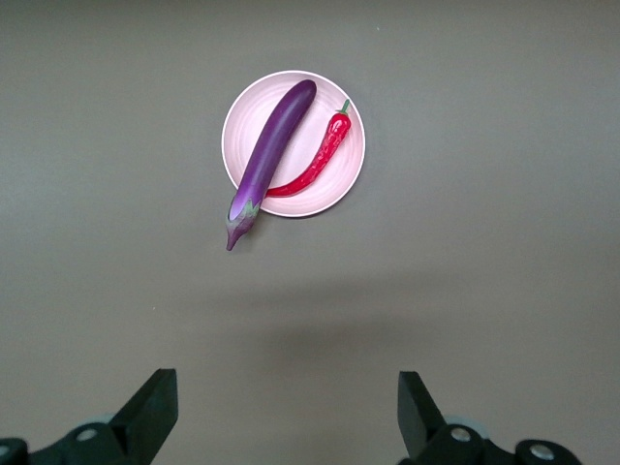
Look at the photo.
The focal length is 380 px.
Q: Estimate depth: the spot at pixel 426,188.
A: 53.5 centimetres
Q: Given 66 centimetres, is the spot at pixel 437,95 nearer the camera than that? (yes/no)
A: yes
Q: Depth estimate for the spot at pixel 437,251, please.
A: 54.2 centimetres
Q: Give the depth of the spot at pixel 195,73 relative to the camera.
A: 53.6 centimetres
